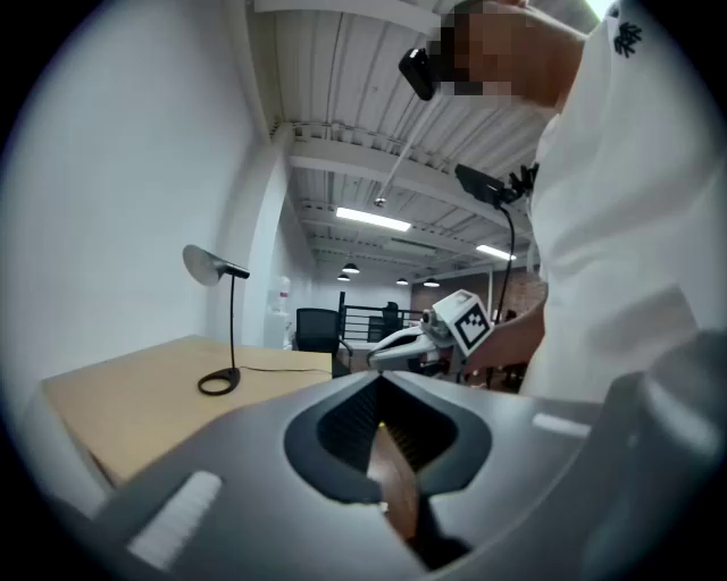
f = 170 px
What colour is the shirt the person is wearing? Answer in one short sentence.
The person's shirt is white.
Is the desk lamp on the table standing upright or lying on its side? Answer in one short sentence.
The desk lamp is standing upright.
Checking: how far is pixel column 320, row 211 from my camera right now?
around 3.20 metres
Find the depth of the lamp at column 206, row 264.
around 0.38 metres
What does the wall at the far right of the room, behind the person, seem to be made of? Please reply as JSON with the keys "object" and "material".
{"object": "wall", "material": "brick"}
